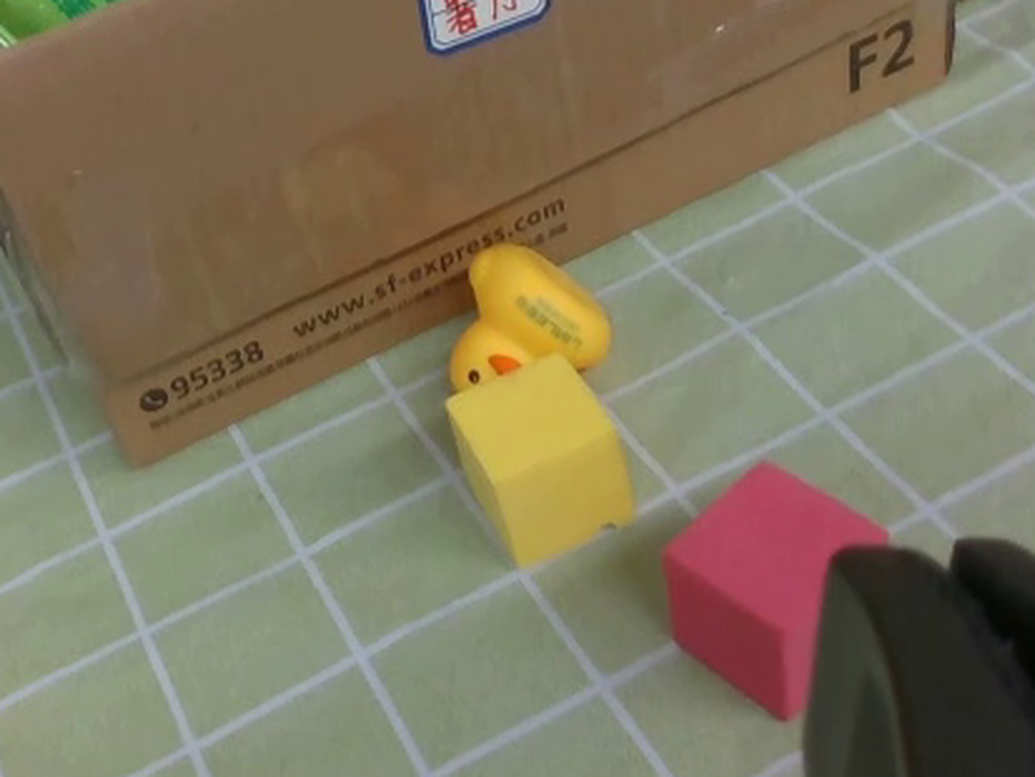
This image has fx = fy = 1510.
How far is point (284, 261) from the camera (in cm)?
44.6
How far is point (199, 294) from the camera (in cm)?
44.0
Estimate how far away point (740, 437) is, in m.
0.440
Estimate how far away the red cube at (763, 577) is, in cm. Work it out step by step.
Real span ≈ 5.2 cm
Opposite edges: (712, 668), (815, 488)
Span in pixels = √((815 − 712)² + (668 − 488)²) = 207 px
Depth = focal length × real span / span in pixels = 1510 × 5.2 / 207 = 37.9 cm
